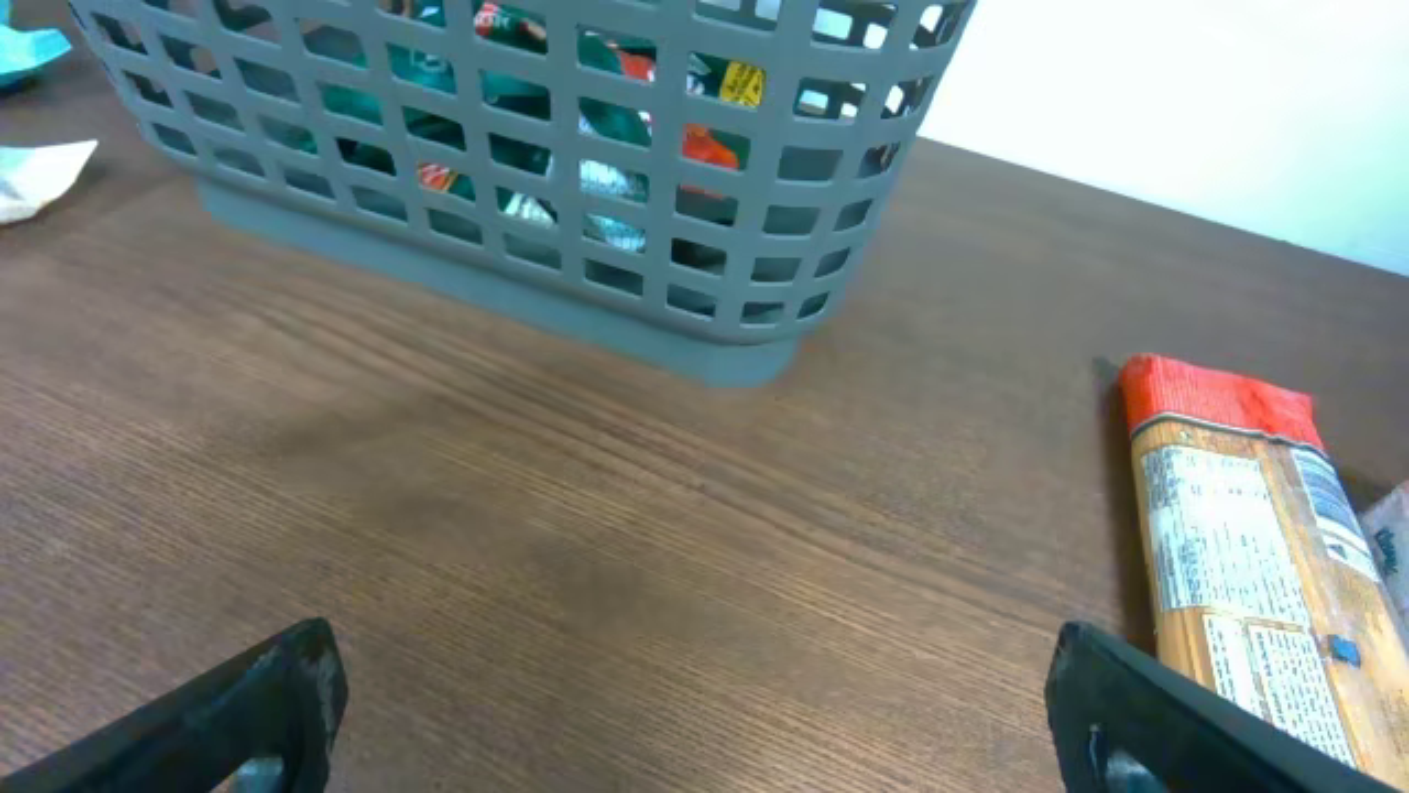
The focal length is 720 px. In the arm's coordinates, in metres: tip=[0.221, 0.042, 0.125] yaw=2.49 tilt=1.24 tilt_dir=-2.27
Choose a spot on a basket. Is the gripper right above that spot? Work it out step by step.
Basket: pixel (551, 179)
Going straight down, the gripper lands: below the image
Gap right in the image ~ -0.051 m
Gap up in the image ~ 0.207 m
Image right, in the arm's axes = (cos(yaw), sin(yaw)) = (cos(2.49), sin(2.49)) = (-0.795, 0.606)
Image up, in the arm's axes = (-sin(yaw), cos(yaw)) = (-0.606, -0.795)
Move = gap right * image right + gap up * image up = -0.051 * (-0.795, 0.606) + 0.207 * (-0.606, -0.795) = (-0.085, -0.195) m
Target = tip + move = (0.221, 0.042) + (-0.085, -0.195) = (0.136, -0.153) m
Length of the move = sqrt((-0.085)**2 + (-0.195)**2) = 0.213 m
Lined up (within 0.02 m)? 0.213 >= 0.02, so no
